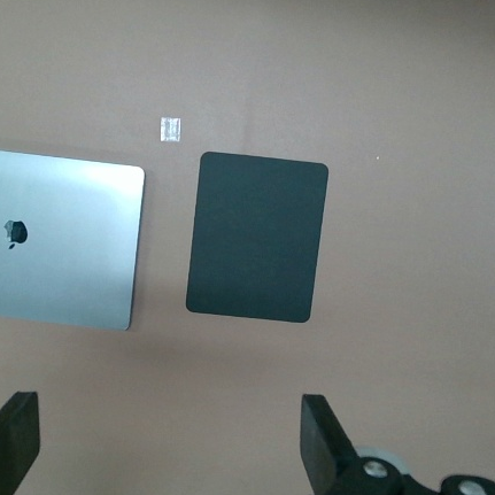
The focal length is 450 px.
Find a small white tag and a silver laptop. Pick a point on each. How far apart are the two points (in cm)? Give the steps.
Small white tag: pixel (170, 124), depth ~ 56.0 cm
Silver laptop: pixel (17, 236), depth ~ 56.6 cm
Difference in the image plane ~ 24.0 cm
Depth difference = 56.6 - 56.0 = 0.6 cm
Distance = sqrt(difference in the image plane**2 + depth difference**2) = sqrt(24.0**2 + 0.6**2) = 24.0 cm
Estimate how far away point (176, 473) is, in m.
0.601
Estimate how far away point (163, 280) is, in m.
0.577
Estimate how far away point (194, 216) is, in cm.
57.0
